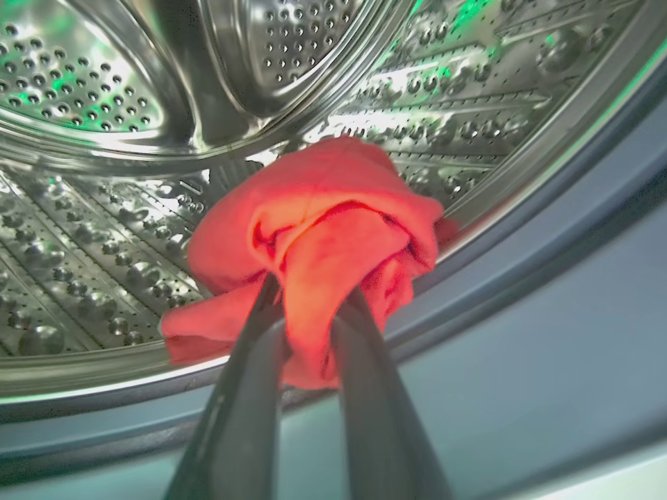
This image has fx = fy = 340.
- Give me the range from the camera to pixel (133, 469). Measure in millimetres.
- about 133 millimetres
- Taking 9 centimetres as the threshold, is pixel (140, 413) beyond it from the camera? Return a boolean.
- true
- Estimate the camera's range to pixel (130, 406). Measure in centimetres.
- about 14.3 centimetres
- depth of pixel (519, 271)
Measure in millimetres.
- about 145 millimetres
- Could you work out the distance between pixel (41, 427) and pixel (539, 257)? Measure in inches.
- about 8.3 inches
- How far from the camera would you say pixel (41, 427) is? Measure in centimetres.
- about 12.9 centimetres
